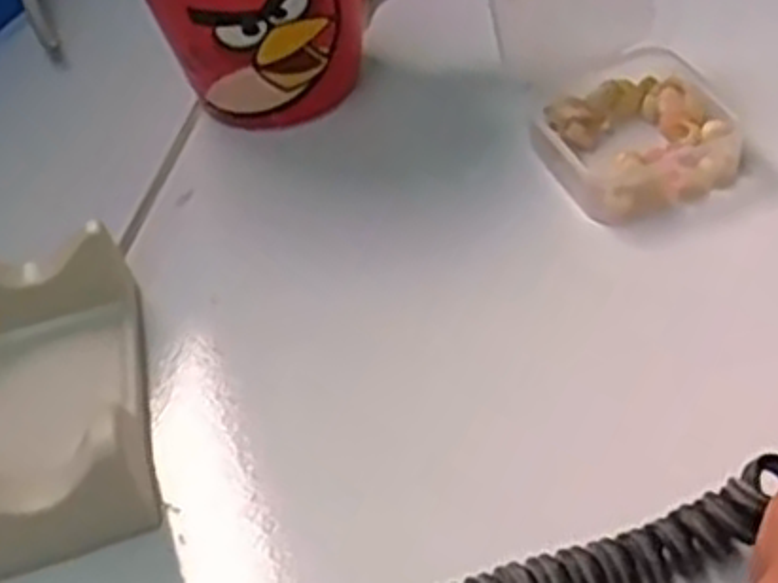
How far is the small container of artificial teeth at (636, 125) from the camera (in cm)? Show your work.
Endpoints: (558, 181), (718, 98)
Physical size: about 5.6 cm
Size in pixels = sqrt((718 - 558)^2 + (181 - 98)^2) = 180 px
Focal length: about 1220 px
Depth = focal length * physical size / size in pixels = 1220 * 5.6 / 180 = 38.0 cm
